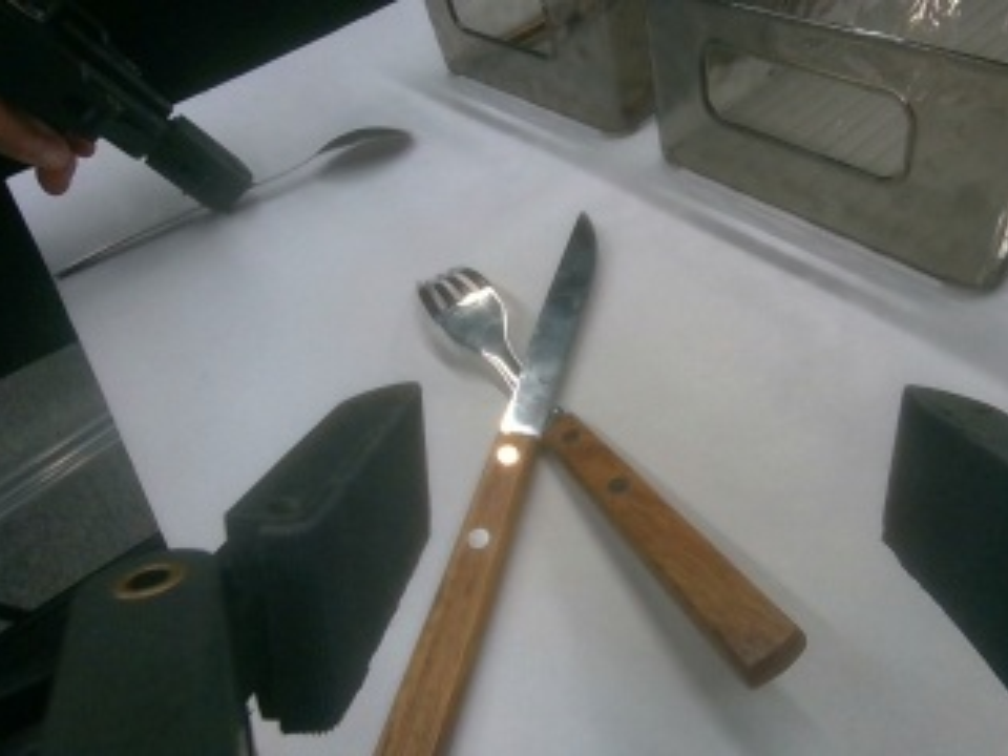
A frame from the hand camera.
How wide should I open the fingers to get around the wooden handle seen at 754,637? about 1.4 cm
Which is closer to where the photo was taken from, the knife seen at 455,600 or the wooden handle seen at 754,637? the wooden handle
Any idea how far the wooden handle seen at 754,637 is from the knife seen at 455,600? about 7.7 cm
